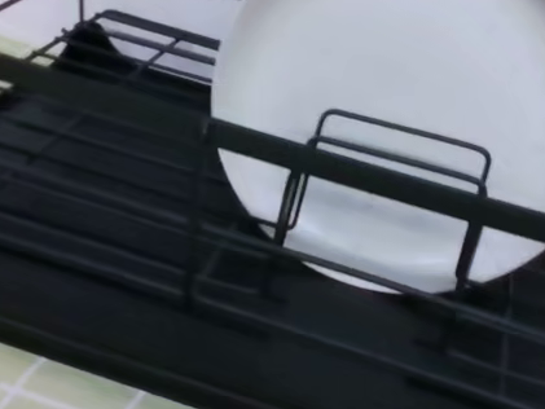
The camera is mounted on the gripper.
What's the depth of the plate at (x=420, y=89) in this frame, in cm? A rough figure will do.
39cm

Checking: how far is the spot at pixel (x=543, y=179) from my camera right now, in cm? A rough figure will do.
40cm

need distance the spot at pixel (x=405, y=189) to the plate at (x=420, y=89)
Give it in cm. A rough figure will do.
11cm

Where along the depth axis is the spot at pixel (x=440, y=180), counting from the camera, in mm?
408mm

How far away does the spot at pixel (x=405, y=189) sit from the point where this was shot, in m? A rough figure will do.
0.29m

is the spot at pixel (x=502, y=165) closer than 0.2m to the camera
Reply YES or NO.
NO

